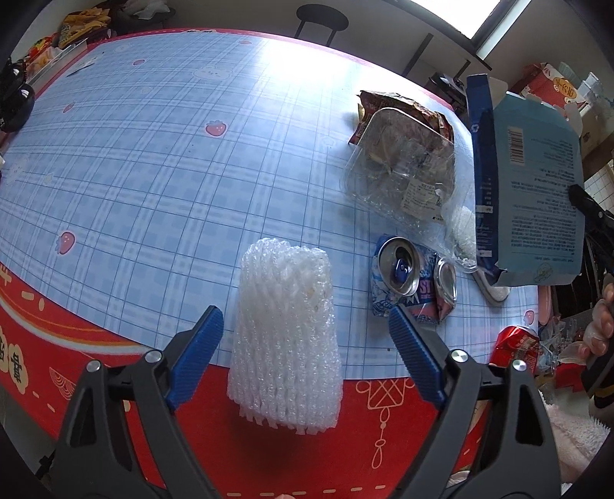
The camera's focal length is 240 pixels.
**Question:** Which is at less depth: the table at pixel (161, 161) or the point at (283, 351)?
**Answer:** point at (283, 351)

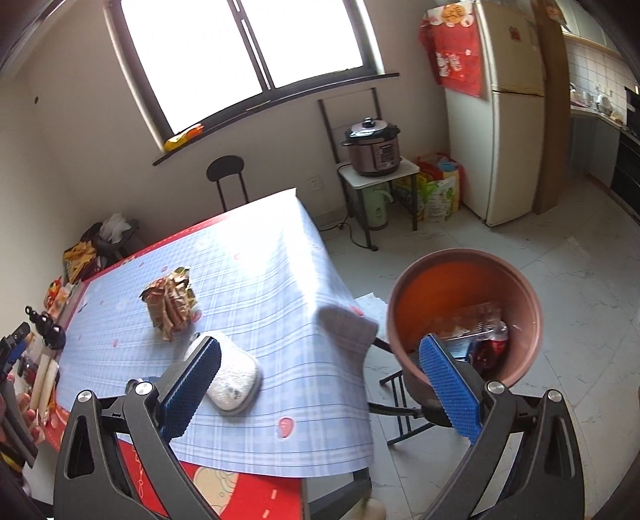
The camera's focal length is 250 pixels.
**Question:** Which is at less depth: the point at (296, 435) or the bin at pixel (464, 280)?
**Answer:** point at (296, 435)

